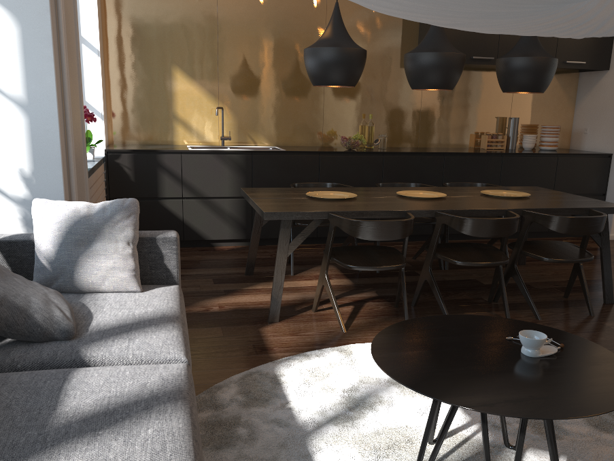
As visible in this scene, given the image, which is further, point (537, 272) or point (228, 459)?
point (537, 272)

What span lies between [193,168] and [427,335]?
364 cm

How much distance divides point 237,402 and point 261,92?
4.09m

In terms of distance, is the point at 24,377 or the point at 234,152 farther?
the point at 234,152

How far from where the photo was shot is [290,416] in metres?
2.48

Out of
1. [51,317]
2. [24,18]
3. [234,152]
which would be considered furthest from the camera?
[234,152]

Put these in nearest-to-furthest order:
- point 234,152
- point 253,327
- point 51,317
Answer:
1. point 51,317
2. point 253,327
3. point 234,152

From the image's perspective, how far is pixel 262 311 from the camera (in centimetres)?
383

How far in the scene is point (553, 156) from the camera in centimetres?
621

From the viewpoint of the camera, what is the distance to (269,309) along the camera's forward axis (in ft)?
11.9

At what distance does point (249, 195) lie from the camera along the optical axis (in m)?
4.15

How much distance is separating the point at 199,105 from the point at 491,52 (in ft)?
9.59

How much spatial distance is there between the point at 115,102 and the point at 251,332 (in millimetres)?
3304

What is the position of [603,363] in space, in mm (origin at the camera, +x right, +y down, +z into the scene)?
(982, 440, 1974)

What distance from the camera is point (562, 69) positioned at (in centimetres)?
680

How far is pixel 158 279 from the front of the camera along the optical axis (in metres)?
2.96

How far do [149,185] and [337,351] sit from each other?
9.35 feet

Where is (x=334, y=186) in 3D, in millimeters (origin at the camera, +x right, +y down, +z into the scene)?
(232, -364, 5048)

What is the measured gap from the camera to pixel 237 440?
2294 millimetres

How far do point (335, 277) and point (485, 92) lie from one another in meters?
3.21

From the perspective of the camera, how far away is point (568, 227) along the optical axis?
3.68 meters

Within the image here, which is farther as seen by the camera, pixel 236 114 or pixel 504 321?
pixel 236 114

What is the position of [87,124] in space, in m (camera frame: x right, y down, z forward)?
(-1.93, -0.93, 5.33)
